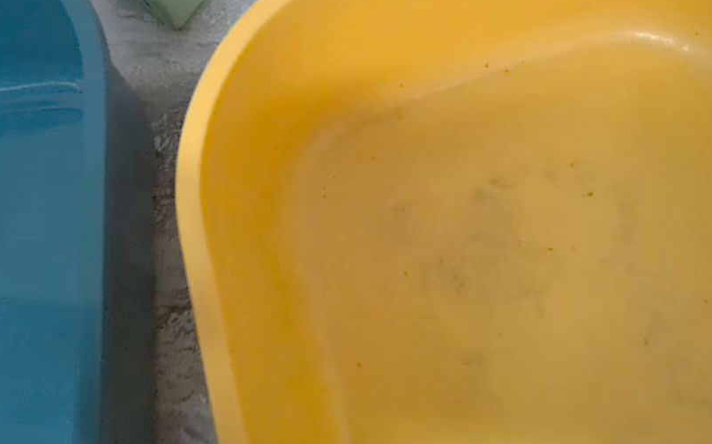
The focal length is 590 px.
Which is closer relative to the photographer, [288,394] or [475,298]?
[288,394]

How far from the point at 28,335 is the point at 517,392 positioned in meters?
0.153

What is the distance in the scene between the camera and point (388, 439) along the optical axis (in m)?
0.175

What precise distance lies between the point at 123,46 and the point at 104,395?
5.03 inches

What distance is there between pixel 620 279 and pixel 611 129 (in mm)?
41

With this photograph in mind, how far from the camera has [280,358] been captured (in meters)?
0.156

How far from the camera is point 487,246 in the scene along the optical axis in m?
0.181

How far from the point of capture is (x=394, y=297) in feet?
0.593

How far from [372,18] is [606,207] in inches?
3.33

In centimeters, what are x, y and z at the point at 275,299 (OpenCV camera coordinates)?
(-2.3, 2.0, 16.6)

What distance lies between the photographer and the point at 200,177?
0.426 ft

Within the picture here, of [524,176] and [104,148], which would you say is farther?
[524,176]

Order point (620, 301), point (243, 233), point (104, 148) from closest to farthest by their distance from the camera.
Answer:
1. point (104, 148)
2. point (243, 233)
3. point (620, 301)

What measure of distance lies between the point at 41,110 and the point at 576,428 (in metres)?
0.196

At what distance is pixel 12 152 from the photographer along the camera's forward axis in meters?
0.199

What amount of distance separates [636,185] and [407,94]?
0.069 m

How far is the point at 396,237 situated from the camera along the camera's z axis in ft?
0.603

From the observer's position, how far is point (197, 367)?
18.4 centimetres

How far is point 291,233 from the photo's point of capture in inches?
7.28

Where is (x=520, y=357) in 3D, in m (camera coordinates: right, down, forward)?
(0.044, 0.034, 0.176)

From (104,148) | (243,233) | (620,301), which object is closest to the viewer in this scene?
(104,148)

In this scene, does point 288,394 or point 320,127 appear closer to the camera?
point 288,394

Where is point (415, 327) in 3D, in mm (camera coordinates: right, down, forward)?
(16, 28, 179)
